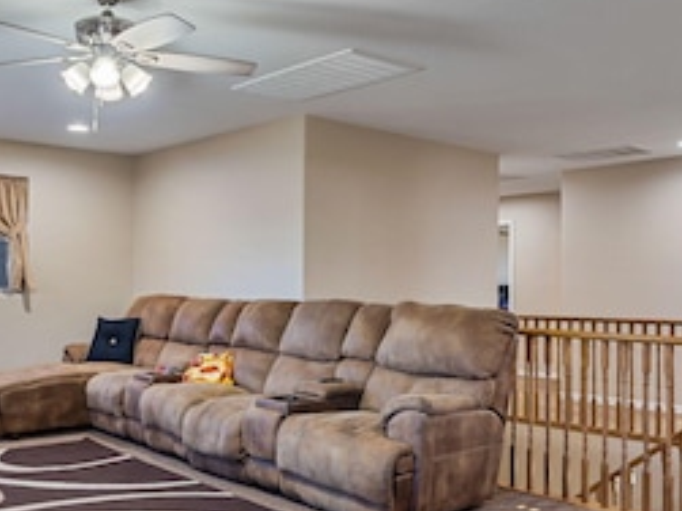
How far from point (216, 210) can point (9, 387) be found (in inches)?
91.2

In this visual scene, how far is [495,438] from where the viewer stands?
4.22 metres

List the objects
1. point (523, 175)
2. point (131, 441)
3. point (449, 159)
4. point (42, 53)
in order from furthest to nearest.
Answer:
1. point (523, 175)
2. point (449, 159)
3. point (131, 441)
4. point (42, 53)

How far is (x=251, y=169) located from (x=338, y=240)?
973 millimetres

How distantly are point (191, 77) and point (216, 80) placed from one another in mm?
160

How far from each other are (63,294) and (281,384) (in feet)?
10.3

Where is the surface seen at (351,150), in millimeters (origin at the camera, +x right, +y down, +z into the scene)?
(66, -858, 6484)

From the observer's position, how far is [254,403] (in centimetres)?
463

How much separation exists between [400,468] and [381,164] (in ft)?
11.6

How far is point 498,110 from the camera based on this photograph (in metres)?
5.98

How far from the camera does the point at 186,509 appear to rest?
4006mm

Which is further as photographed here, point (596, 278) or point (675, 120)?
point (596, 278)

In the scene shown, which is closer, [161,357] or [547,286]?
[161,357]

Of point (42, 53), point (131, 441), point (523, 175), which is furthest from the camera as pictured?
point (523, 175)

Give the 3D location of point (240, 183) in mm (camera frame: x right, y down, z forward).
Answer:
(-884, -611, 6637)

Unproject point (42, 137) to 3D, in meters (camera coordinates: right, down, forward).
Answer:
(-2.71, -1.06, 6.84)

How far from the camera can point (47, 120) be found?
613 centimetres

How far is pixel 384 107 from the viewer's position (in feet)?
19.2

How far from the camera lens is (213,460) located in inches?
183

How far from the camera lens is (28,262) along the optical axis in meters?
7.00

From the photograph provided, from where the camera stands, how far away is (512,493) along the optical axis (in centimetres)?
460

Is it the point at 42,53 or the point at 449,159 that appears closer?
the point at 42,53

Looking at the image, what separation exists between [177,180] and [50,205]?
1.23m
